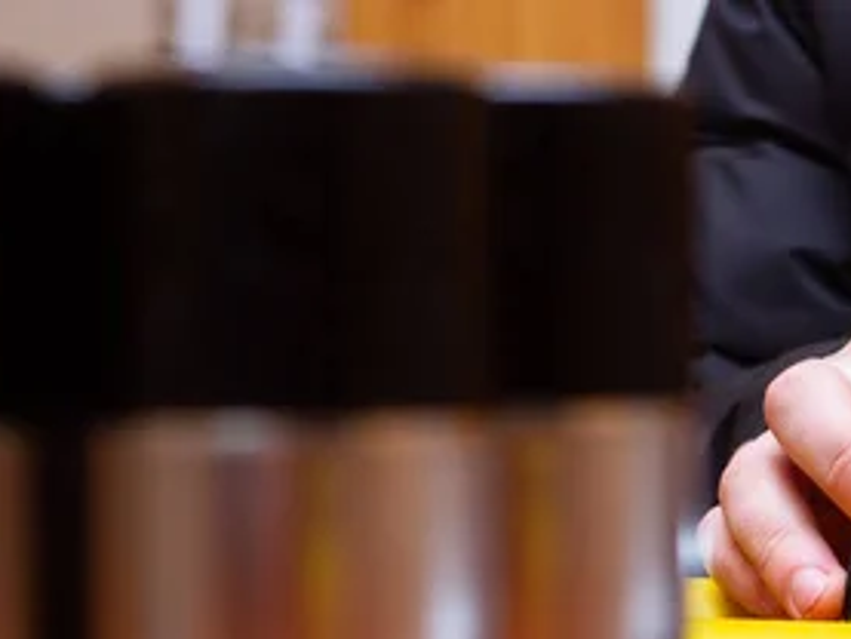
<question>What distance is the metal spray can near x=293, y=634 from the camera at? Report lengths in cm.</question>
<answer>Maybe 79 cm.</answer>
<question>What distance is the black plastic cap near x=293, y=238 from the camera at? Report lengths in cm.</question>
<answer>Maybe 79 cm.</answer>
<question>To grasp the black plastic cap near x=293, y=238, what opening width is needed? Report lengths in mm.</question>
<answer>68 mm</answer>
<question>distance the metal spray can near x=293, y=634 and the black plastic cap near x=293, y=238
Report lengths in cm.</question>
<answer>Around 7 cm.</answer>
